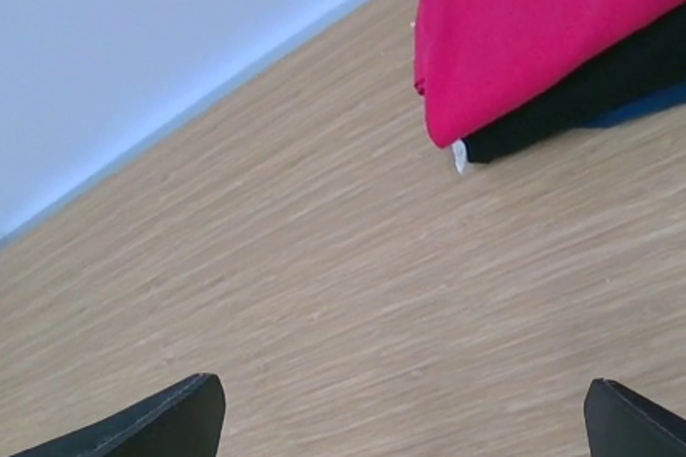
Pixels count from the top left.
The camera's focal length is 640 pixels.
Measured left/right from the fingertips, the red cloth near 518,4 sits 60 millimetres to the right.
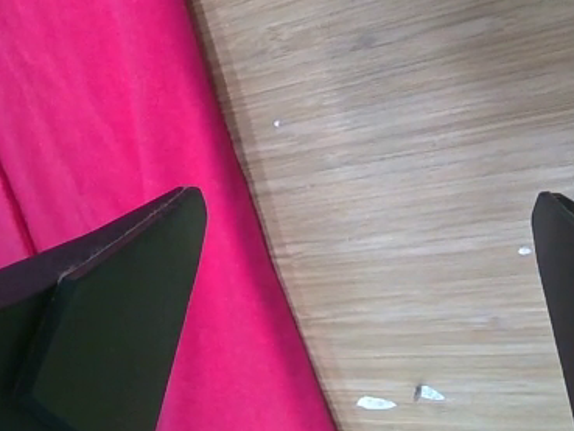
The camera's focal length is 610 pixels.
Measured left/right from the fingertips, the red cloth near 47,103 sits 145 millimetres to the left.
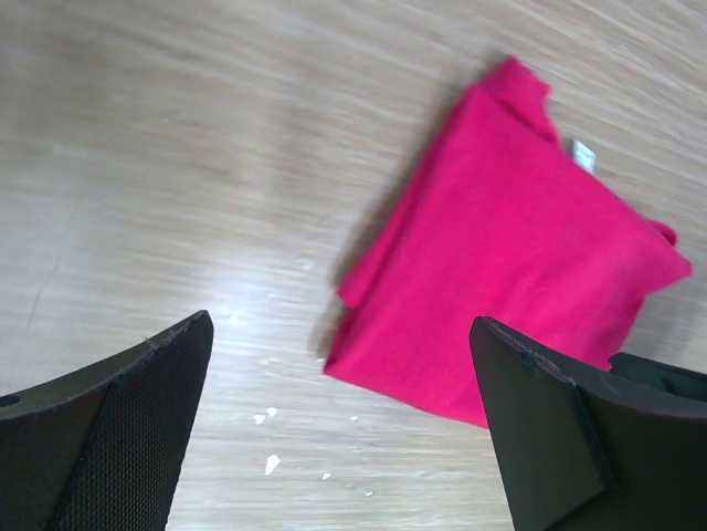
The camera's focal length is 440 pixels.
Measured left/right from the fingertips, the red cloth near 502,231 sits 112 millimetres to the right.
